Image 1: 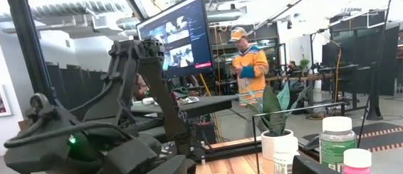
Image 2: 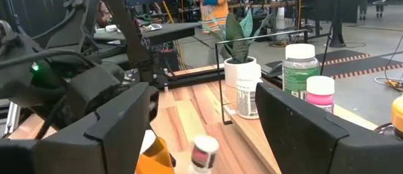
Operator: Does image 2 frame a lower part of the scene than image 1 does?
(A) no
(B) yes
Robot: B
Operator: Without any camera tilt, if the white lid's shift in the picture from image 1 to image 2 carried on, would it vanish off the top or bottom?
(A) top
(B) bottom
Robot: A
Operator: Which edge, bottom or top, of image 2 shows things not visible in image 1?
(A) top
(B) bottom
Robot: B
